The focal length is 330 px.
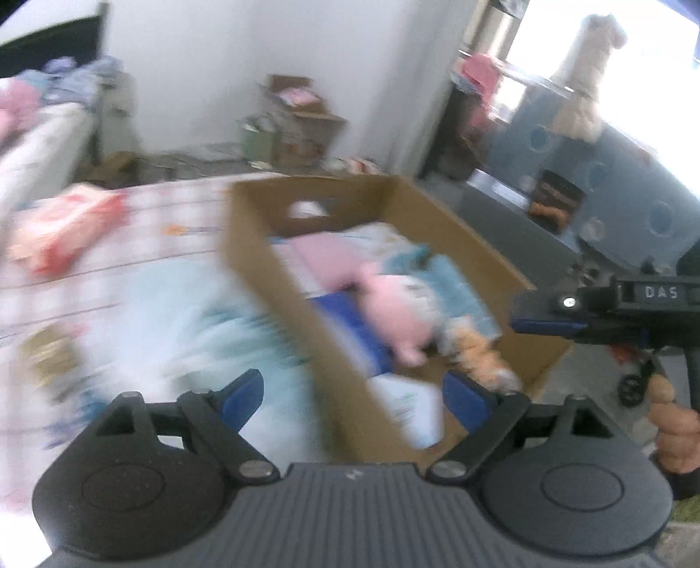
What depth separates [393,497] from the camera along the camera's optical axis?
0.052 m

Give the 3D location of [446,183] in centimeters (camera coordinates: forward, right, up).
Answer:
(215.5, 66.3, 80.5)

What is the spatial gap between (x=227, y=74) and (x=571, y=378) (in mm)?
2290

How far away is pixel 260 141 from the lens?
1556 millimetres

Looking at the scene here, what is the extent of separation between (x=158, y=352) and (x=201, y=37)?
182.7 centimetres

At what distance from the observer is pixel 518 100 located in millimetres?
1887

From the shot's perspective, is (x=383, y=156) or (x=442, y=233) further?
(x=383, y=156)

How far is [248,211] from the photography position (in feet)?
1.044

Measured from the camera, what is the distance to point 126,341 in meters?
0.208

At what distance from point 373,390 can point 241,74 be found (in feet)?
6.299

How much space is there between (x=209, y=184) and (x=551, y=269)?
122.6cm

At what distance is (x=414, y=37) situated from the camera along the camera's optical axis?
3.893ft

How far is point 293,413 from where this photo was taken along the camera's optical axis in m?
0.203

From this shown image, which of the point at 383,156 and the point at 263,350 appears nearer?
the point at 263,350

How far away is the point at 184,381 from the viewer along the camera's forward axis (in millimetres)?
192

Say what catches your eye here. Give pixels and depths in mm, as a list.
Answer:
- orange plush (481,354): 380 mm
- brown cardboard box (302,306): 263 mm
- cream plush (586,74): 995 mm
- blue cabinet (613,175): 1451 mm
- checked bedsheet (166,227): 437 mm

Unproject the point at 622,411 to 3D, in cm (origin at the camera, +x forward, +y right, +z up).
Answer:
(105.7, 125.0, -53.5)

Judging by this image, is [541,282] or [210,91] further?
[210,91]
